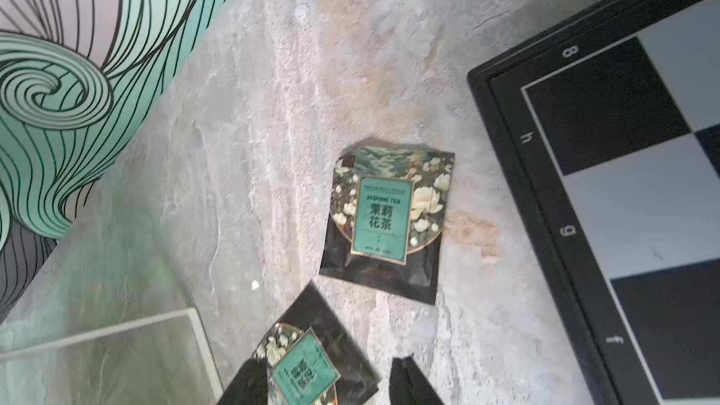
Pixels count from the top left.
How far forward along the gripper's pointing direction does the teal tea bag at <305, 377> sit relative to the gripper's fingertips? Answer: 8.6 cm
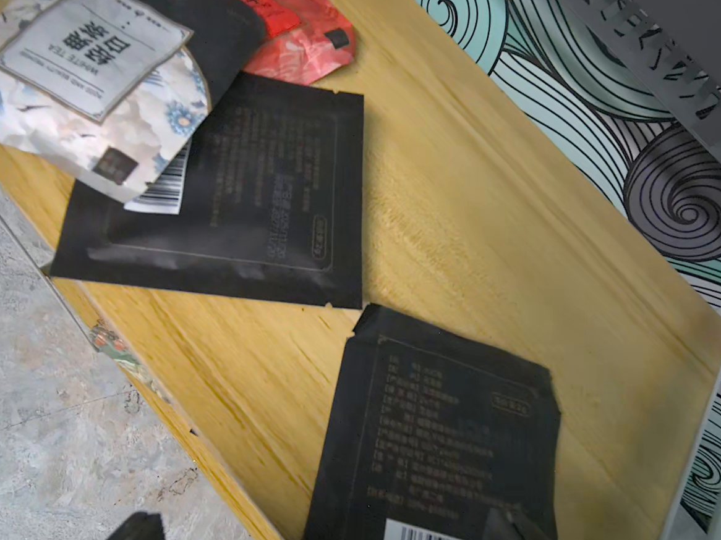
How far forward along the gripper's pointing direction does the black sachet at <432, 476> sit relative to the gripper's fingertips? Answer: 2.8 cm
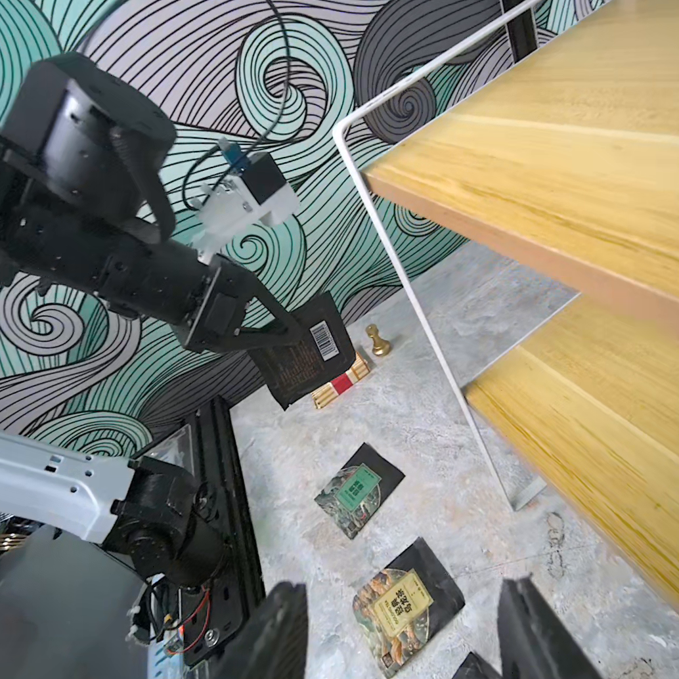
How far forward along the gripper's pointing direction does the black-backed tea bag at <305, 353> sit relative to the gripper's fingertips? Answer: 29.7 cm
